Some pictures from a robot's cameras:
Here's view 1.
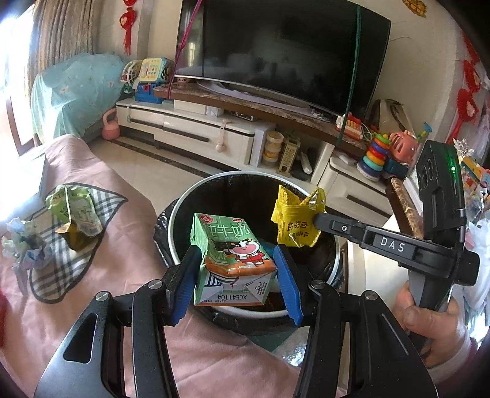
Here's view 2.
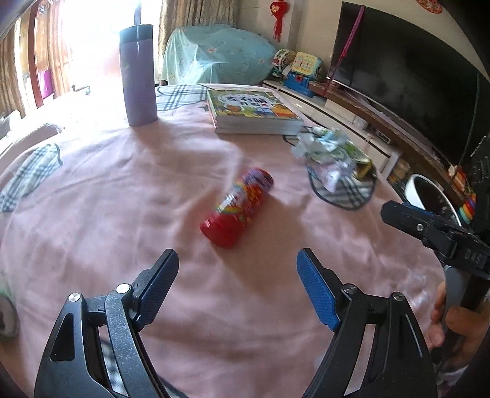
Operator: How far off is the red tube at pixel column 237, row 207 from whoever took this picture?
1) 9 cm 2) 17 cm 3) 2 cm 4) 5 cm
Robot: 2)
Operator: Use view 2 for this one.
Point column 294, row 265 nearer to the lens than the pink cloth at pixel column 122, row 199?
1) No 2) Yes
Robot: 2)
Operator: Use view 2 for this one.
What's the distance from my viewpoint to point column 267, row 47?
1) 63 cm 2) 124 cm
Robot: 2)
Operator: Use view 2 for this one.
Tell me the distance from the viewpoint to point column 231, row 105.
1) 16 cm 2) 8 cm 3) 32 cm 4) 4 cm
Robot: 3)
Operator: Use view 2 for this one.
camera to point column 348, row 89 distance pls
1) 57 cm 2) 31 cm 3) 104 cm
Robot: 3)
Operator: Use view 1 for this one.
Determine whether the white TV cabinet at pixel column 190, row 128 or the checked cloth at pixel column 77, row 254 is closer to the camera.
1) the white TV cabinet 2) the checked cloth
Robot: 2)
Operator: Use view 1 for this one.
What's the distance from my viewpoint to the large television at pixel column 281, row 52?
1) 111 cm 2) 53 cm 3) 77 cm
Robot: 3)
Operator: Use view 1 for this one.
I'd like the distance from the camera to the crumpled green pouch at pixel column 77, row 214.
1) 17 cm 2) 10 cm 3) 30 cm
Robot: 1)
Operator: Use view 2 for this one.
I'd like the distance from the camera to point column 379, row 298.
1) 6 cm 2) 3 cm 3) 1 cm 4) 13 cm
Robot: 1)
